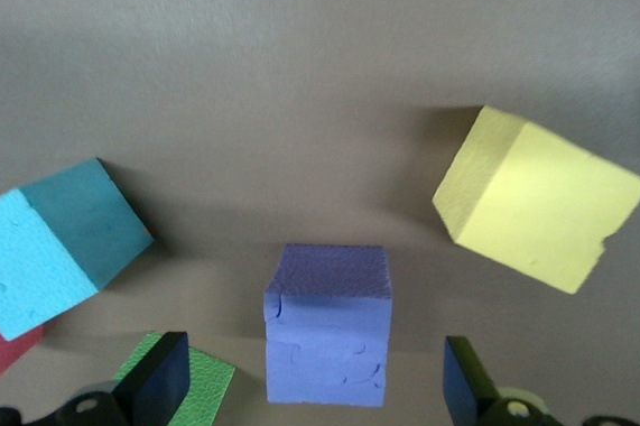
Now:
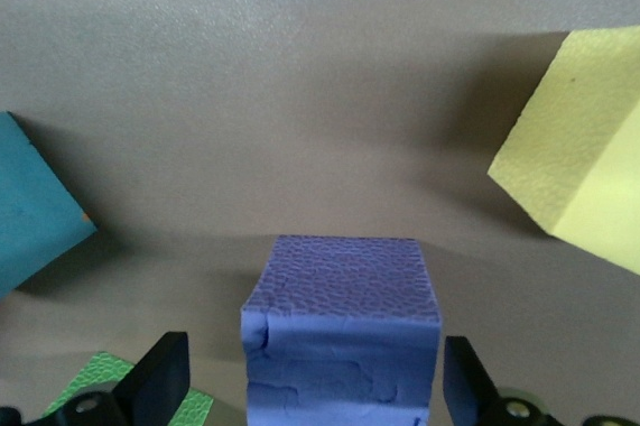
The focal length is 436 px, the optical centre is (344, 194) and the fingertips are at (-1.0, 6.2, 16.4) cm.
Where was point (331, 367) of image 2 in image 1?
[322, 330]
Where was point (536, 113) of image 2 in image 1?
[460, 161]
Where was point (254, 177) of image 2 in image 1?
[269, 203]
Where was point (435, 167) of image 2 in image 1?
[396, 197]
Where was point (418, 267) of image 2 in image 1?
[382, 265]
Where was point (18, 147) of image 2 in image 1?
[104, 182]
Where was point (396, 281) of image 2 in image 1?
[366, 274]
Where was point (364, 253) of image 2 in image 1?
[346, 256]
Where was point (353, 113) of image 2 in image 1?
[338, 160]
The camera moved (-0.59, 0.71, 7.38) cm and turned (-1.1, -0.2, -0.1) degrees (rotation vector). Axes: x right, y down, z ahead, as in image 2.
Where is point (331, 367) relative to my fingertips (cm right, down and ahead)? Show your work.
Same point in image 1: (322, 330)
Lens distortion: small
With the camera's turn undone = (322, 330) rotated by (1.1, 0.2, 0.1) degrees = (323, 321)
Shift in y = 321 − 367 = -46 px
Pixels from centre = 321 − 194 = 127 px
Depth = (focal length × move down − pixels from centre × move ahead) / shift = (436 × 0.71 − 127 × 7.38) / (-46) = (309.56 − 937.26) / (-46) = -627.7 / (-46) = 13.6 cm
Right of the camera = (x − centre x) × depth / focal length = (331 − 344) × 13.6 / 436 = -0.4 cm
Down from the camera = (y − centre y) × depth / focal length = (367 − 194) × 13.6 / 436 = 5.4 cm
From the fingertips = (right, down, depth) − fingertips = (-0.4, 5.4, 13.6) − (-1.0, 6.2, 16.4) = (0.6, -0.8, -2.8) cm
Would closing now pinch that exact spot? maybe
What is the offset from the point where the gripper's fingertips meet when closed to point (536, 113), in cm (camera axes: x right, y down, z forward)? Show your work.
Same point in image 1: (460, 161)
Lens distortion: small
With the camera's turn undone = (460, 161) rotated by (1.1, 0.2, 0.1) degrees = (462, 153)
Shift in x = 462 − 536 = -74 px
Pixels from centre = 462 − 344 = 118 px
Depth = (focal length × move right − pixels from centre × move ahead) / shift = (436 × (-0.59) − 118 × 7.38) / (-74) = (-257.24 − 870.84) / (-74) = -1128.08 / (-74) = 15.2 cm
Right of the camera = (x − centre x) × depth / focal length = (536 − 344) × 15.2 / 436 = 6.7 cm
Down from the camera = (y − centre y) × depth / focal length = (113 − 194) × 15.2 / 436 = -2.8 cm
From the fingertips = (right, down, depth) − fingertips = (6.7, -2.8, 15.2) − (-1.0, 6.2, 16.4) = (7.7, -9.0, -1.2) cm
Would closing now pinch that exact spot? no
